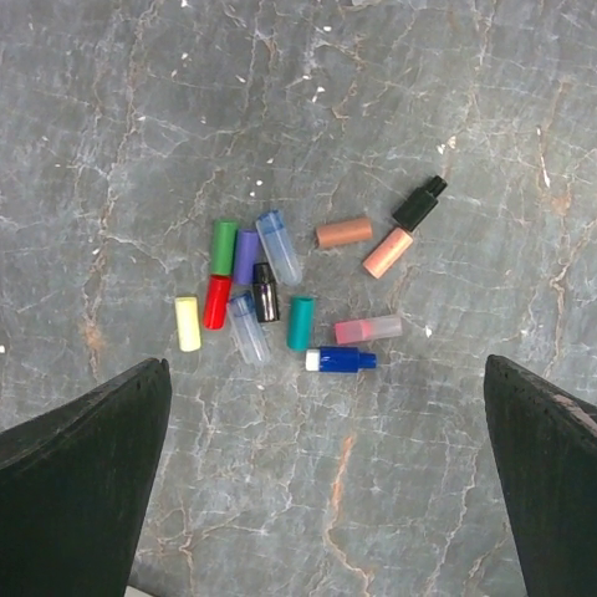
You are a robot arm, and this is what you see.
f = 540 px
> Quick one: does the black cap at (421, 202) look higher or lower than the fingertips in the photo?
higher
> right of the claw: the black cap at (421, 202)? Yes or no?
yes
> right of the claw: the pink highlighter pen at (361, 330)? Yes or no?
yes
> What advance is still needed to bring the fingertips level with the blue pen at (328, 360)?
3.6 in
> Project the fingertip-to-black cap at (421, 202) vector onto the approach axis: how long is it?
5.9 in
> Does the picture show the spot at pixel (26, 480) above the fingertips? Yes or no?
no
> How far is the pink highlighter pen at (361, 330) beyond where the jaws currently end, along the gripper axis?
4.1 in
